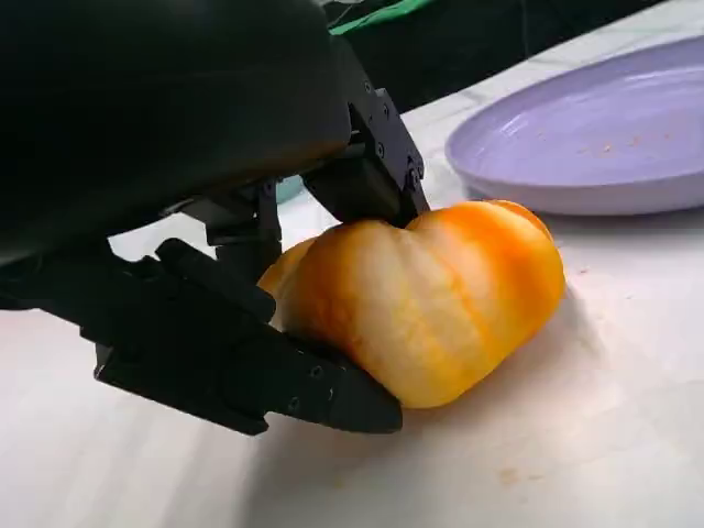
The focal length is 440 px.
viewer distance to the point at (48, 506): 15.9cm
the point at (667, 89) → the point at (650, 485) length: 25.5cm
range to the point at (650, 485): 9.9cm
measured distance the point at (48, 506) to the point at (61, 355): 13.1cm
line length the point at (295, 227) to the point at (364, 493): 22.2cm
